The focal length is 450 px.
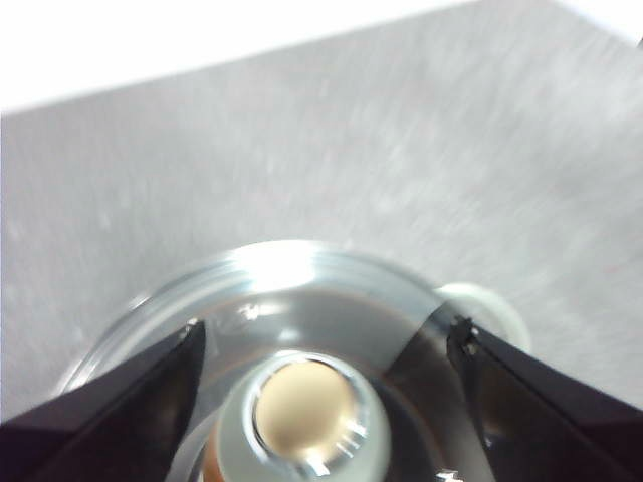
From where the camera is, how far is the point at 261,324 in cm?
29.0

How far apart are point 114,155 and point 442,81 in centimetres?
43.7

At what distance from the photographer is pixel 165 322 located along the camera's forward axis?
259 mm

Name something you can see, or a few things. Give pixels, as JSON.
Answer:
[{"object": "glass lid", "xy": [271, 271]}]

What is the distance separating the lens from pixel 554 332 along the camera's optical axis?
41.3 centimetres

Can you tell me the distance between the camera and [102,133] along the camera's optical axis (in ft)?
1.726

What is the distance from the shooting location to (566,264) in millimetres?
460

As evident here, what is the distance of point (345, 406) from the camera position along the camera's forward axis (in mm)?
169

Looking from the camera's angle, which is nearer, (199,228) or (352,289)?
(352,289)

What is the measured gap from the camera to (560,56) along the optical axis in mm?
704

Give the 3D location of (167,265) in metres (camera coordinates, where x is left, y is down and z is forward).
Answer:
(0.150, 0.022, 0.423)

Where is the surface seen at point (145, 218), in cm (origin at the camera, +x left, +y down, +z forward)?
(18.3, -2.3, 45.5)

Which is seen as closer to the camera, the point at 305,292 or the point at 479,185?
the point at 305,292

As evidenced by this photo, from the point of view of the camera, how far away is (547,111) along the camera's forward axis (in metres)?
0.614

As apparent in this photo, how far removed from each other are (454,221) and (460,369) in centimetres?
37.8

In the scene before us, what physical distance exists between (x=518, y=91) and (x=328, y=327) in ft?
1.670

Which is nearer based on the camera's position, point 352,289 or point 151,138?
point 352,289

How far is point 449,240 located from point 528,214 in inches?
4.04
